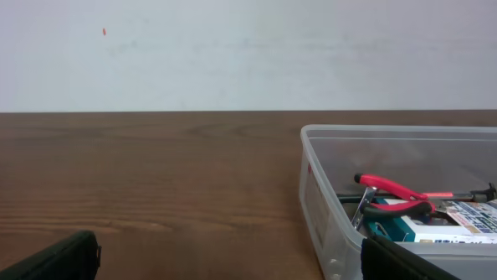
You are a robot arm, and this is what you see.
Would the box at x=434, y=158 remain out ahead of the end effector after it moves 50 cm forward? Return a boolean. False
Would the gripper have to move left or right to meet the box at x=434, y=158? Right.
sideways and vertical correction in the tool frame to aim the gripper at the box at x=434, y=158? 27.0 cm right / 9.4 cm down.
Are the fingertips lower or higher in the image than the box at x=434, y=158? Lower.
